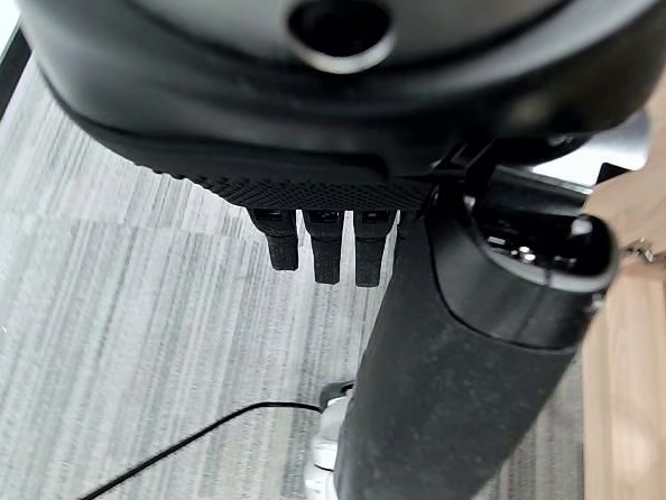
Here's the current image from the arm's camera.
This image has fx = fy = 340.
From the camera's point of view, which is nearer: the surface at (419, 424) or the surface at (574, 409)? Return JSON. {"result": "surface at (419, 424)"}
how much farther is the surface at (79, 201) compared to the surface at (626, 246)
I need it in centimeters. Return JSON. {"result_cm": 15.0}
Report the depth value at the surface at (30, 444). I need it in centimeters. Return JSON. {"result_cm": 53.8}
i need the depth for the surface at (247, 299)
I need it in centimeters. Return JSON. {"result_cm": 61.9}
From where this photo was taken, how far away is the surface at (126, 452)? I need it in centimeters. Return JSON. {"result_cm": 54.4}
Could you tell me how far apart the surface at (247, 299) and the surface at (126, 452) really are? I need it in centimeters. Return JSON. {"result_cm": 29.8}
